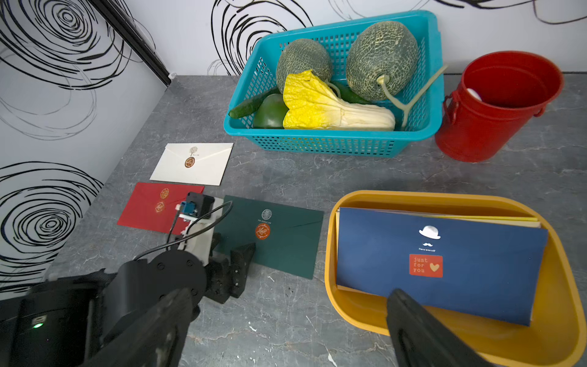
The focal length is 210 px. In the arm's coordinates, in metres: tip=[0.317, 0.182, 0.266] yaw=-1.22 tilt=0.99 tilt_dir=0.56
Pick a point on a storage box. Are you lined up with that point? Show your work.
Storage box: pixel (355, 307)
Spot straight below the gripper: (334, 302)
Offset right in the picture ≈ 0.022 m
Offset up in the picture ≈ -0.006 m
Picture right, in the arm's axes = (cos(yaw), sin(yaw)) = (cos(-1.22), sin(-1.22)) = (0.344, -0.939)
Picture up, in the arm's axes = (-sin(yaw), cos(yaw)) = (0.939, 0.344)
Move = offset right × picture right + offset up × picture up = 0.022 × (0.344, -0.939) + (-0.006) × (0.939, 0.344) = (0.002, -0.023) m
New position = tip + move = (0.317, 0.182) + (0.002, -0.023) = (0.319, 0.159) m
Length of the move = √(0.002² + (-0.023)²) = 0.023 m
Lined up (within 0.02 m)? 0.023 ≥ 0.02, so no
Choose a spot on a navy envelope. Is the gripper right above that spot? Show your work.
Navy envelope: pixel (444, 241)
Spot straight below the gripper: (334, 302)
Offset right in the picture ≈ 0.139 m
Offset up in the picture ≈ 0.063 m
Picture right, in the arm's axes = (cos(yaw), sin(yaw)) = (cos(-1.22), sin(-1.22)) = (0.344, -0.939)
Picture up, in the arm's axes = (-sin(yaw), cos(yaw)) = (0.939, 0.344)
Move = offset right × picture right + offset up × picture up = 0.139 × (0.344, -0.939) + 0.063 × (0.939, 0.344) = (0.107, -0.109) m
New position = tip + move = (0.317, 0.182) + (0.107, -0.109) = (0.424, 0.073) m
Length of the move = √(0.107² + (-0.109)²) = 0.153 m
Lined up (within 0.02 m)? 0.153 ≥ 0.02, so no
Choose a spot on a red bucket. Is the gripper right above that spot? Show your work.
Red bucket: pixel (476, 133)
Spot straight below the gripper: (334, 302)
Offset right in the picture ≈ 0.216 m
Offset up in the picture ≈ 0.198 m
Picture right, in the arm's axes = (cos(yaw), sin(yaw)) = (cos(-1.22), sin(-1.22)) = (0.344, -0.939)
Picture up, in the arm's axes = (-sin(yaw), cos(yaw)) = (0.939, 0.344)
Move = offset right × picture right + offset up × picture up = 0.216 × (0.344, -0.939) + 0.198 × (0.939, 0.344) = (0.260, -0.135) m
New position = tip + move = (0.317, 0.182) + (0.260, -0.135) = (0.577, 0.047) m
Length of the move = √(0.260² + (-0.135)²) = 0.293 m
Lined up (within 0.02 m)? 0.293 ≥ 0.02, so no
